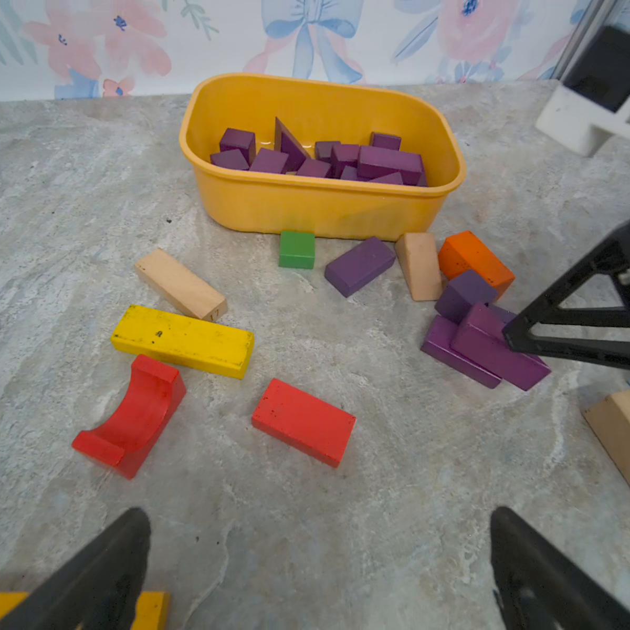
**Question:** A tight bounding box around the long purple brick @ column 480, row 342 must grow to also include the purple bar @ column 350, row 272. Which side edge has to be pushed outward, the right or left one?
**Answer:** Left

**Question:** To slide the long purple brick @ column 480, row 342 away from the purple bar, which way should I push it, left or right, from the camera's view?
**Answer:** Right

